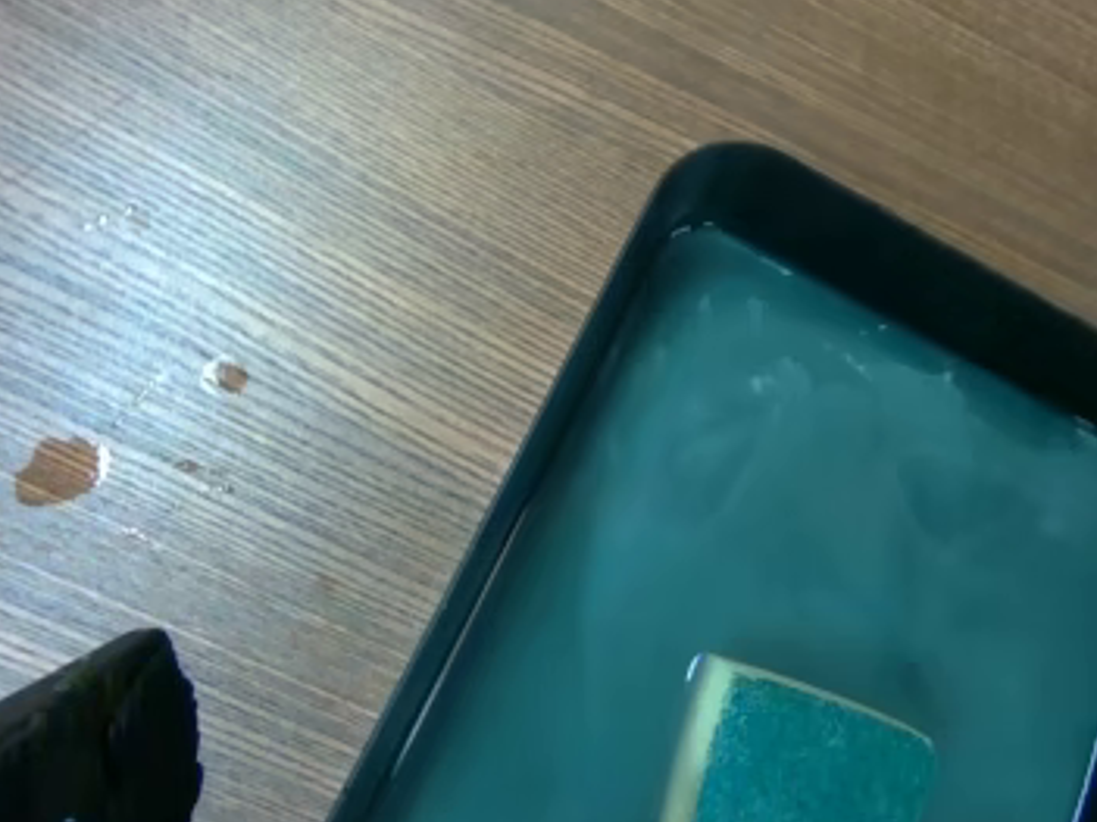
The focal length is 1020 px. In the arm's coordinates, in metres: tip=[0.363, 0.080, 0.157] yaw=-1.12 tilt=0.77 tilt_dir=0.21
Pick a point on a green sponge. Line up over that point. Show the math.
Green sponge: pixel (804, 773)
Going straight down, the gripper lands at: (545, 644)
Gap right in the image ≈ 0.058 m
Gap up in the image ≈ -0.027 m
Image right, in the arm's axes = (cos(yaw), sin(yaw)) = (cos(-1.12), sin(-1.12)) = (0.436, -0.900)
Image up, in the arm's axes = (-sin(yaw), cos(yaw)) = (0.900, 0.436)
Move = gap right × image right + gap up × image up = 0.058 × (0.436, -0.900) + (-0.027) × (0.900, 0.436) = (0.001, -0.064) m
Target = tip + move = (0.363, 0.080) + (0.001, -0.064) = (0.364, 0.016) m
Length of the move = √(0.001² + (-0.064)²) = 0.064 m
Already lined up (within 0.02 m)? 0.064 ≥ 0.02, so no
